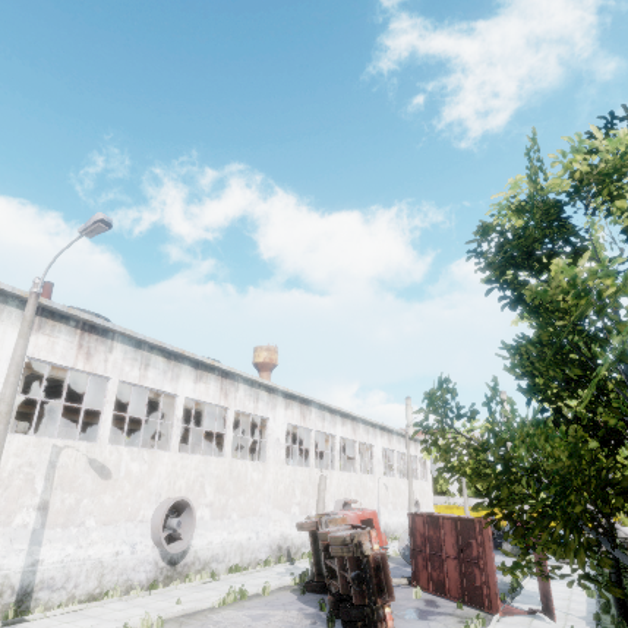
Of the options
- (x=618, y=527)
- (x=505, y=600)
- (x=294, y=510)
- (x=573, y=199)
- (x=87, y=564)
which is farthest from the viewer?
(x=294, y=510)

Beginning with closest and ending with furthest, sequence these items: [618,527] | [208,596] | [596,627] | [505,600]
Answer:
1. [618,527]
2. [596,627]
3. [208,596]
4. [505,600]

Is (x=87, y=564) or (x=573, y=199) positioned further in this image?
(x=87, y=564)

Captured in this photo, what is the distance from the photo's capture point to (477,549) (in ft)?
62.5

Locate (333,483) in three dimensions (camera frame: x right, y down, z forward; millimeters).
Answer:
(1240, 12519, 35690)

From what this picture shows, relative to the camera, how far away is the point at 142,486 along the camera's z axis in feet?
65.2

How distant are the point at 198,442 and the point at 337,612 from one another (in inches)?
1406

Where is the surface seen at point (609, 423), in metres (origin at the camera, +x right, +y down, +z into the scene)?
(4.14, 1.53, 6.98)

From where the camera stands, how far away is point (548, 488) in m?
5.51

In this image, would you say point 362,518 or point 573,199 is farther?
point 362,518

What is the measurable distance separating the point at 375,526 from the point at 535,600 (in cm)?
702

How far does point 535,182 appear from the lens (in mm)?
6583

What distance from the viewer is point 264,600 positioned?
1864cm

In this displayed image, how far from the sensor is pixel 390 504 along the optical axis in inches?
1794

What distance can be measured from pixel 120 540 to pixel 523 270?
18.3 meters

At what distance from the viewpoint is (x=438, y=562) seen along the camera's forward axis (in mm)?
21122

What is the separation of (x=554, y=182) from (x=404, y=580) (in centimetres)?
2125

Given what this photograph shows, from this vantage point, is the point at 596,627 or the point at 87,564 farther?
the point at 87,564

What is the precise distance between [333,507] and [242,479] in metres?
11.6

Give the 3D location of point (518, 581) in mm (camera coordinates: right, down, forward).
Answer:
(9457, 12458, 23292)

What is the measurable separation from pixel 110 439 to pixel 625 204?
51459 millimetres

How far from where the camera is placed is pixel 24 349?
37.7 feet

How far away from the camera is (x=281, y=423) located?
30.5 meters
